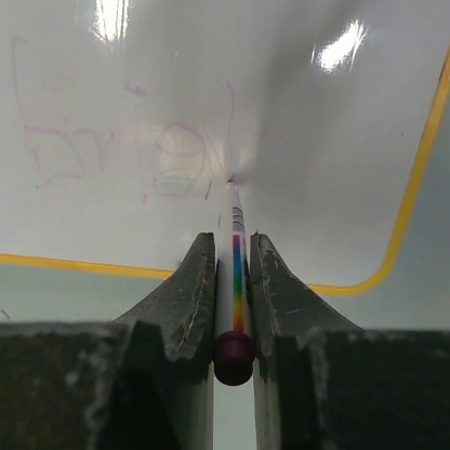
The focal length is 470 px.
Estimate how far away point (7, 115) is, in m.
0.216
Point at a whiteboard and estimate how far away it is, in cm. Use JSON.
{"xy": [37, 81], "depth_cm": 21.0}
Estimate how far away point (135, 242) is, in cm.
24.7
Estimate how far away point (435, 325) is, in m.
0.284
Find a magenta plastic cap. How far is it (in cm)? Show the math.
Location: (235, 353)
Opposite edges: (234, 331), (234, 385)
Apparent size = 385 - 331 = 54 px
True size ≈ 1.0 cm
Distance from the camera = focal length · true size / apparent size = 470 · 1.0 / 54 = 8.7 cm
